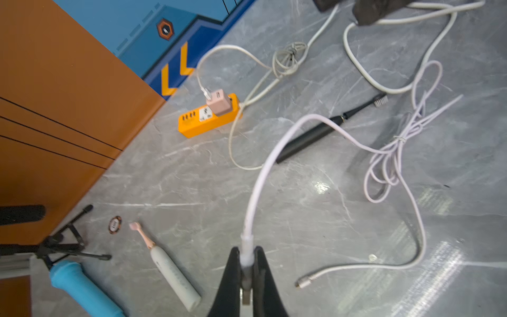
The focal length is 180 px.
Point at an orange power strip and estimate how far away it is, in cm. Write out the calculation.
Pixel: (199, 120)
Endpoints: (204, 105), (214, 128)
Size in pixels = √((214 - 204)² + (128 - 105)²) = 25 px
Actual size ≈ 5.7 cm
Distance from the camera = focal length · actual size / size in pixels = 180 · 5.7 / 25 = 41.0 cm
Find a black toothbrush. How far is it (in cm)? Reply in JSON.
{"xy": [317, 132], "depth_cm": 31.6}
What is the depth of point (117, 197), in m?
0.471
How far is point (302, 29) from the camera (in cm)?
44.0
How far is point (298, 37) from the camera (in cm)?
43.7
